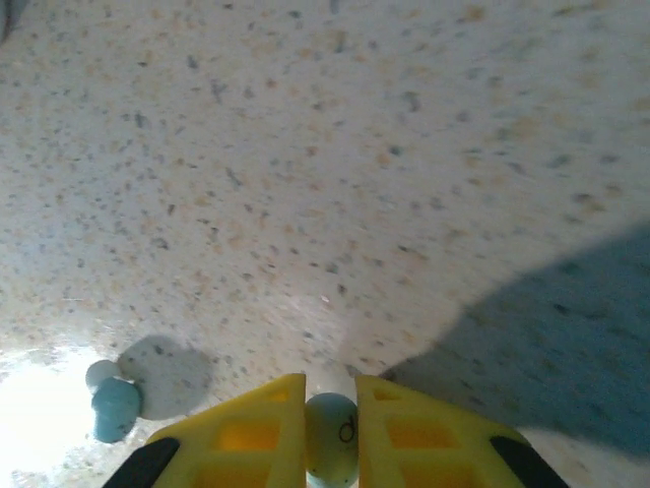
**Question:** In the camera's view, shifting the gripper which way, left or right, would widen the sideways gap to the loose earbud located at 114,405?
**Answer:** right

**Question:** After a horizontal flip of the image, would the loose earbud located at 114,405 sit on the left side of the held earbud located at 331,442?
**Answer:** no

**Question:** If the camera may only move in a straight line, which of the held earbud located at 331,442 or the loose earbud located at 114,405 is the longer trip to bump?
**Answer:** the loose earbud

